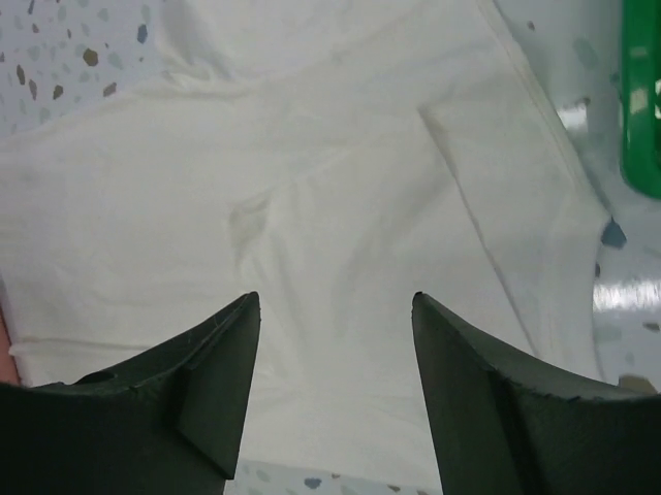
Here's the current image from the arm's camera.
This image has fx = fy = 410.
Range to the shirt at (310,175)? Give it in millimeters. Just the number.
312
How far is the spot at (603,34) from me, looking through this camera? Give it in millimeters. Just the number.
222
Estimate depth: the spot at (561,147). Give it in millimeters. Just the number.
241
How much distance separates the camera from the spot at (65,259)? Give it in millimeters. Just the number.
455
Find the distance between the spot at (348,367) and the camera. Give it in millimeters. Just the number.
332
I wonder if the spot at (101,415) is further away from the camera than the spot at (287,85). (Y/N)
N
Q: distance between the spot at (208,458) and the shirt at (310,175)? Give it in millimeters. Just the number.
246
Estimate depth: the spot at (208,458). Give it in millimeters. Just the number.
90
